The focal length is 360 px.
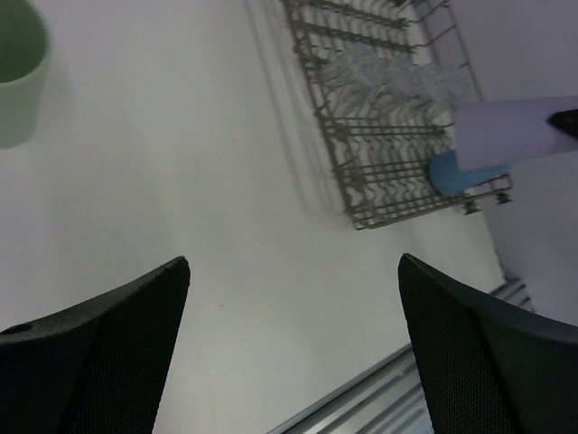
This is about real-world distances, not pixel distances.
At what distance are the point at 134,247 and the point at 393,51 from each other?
0.635 metres

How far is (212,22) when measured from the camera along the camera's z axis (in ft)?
1.583

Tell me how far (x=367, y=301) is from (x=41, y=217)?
411mm

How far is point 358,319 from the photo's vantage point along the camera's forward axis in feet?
1.645

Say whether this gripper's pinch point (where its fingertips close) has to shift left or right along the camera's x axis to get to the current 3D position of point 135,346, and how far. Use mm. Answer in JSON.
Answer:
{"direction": "left", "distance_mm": 44}

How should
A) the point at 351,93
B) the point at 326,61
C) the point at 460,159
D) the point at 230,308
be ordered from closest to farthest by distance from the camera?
1. the point at 230,308
2. the point at 460,159
3. the point at 351,93
4. the point at 326,61

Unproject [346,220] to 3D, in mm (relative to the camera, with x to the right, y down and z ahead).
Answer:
(79, 3, 535)

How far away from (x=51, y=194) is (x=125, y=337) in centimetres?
30.2

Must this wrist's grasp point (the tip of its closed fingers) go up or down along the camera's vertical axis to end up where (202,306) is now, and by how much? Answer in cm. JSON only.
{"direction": "down", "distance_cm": 7.7}

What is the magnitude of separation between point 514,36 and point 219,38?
2.057 feet

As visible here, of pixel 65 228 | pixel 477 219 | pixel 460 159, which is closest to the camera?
pixel 65 228

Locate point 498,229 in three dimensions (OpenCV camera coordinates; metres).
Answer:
(0.475, 0.025, 0.817)

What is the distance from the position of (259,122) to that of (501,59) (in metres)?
0.600

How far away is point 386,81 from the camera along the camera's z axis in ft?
1.781

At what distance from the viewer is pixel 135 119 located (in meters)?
0.390

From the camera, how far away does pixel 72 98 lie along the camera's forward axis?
35.9cm

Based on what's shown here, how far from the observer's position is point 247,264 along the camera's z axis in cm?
42.5

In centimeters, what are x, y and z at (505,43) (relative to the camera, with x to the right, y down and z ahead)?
(44.9, -37.1, 74.4)

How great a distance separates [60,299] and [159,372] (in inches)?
10.15

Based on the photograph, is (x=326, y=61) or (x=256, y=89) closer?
(x=256, y=89)

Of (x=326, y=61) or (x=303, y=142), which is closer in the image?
(x=303, y=142)

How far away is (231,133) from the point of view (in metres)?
0.458

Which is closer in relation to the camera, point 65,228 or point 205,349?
point 65,228

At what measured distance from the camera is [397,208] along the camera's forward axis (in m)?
0.602

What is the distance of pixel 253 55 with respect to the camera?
1.672 feet

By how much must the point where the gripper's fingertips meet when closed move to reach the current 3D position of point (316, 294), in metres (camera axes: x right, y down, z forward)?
(0.031, 0.083, 0.323)

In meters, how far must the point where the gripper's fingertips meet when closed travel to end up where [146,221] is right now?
0.271
